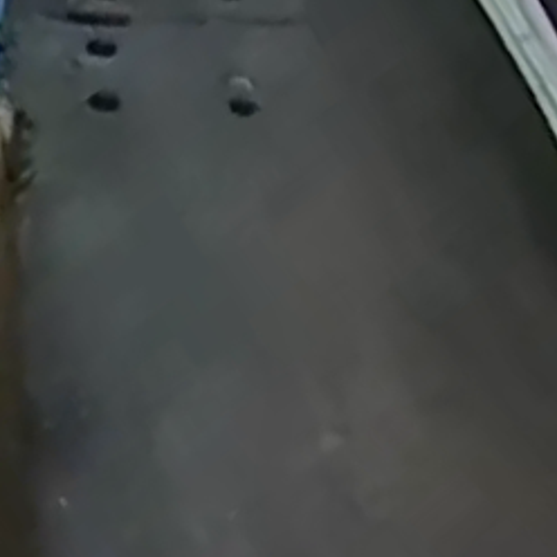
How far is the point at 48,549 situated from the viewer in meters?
2.047

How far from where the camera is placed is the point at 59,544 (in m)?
2.063

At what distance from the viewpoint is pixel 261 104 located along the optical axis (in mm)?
2962

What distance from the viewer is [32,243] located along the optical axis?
2.380m

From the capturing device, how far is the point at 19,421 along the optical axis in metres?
2.040

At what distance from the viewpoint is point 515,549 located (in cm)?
179.8

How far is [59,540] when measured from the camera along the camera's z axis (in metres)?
2.062
